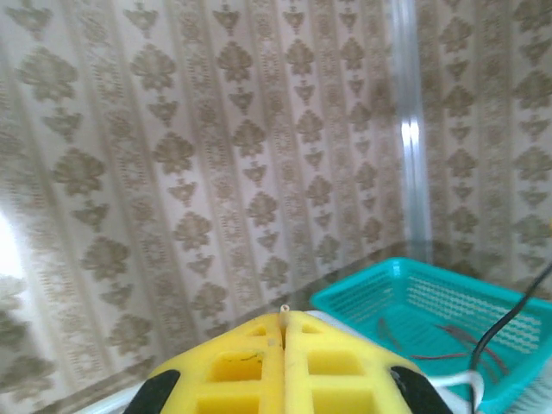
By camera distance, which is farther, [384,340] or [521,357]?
[384,340]

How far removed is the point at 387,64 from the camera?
30.65 inches

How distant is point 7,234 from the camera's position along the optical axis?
0.448m

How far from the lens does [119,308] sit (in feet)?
1.754

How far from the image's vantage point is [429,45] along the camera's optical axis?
2.428ft

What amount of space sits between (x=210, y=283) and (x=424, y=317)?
17.76 inches

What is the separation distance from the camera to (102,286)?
1.700ft

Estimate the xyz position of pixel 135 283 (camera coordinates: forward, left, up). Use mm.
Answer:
(544, 233, -123)

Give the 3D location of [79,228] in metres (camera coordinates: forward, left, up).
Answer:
(0.493, 0.294, -0.032)

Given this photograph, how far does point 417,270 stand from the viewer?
72.0 centimetres

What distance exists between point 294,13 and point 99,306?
0.620 m

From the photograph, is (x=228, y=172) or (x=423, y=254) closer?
(x=228, y=172)

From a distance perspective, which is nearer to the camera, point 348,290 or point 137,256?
point 137,256

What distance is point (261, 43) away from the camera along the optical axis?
0.608 m

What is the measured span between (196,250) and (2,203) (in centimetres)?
28.0

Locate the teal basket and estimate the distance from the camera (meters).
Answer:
(354, 280), 0.710 meters

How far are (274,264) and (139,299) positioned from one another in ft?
0.852

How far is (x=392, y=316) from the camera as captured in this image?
72.7cm
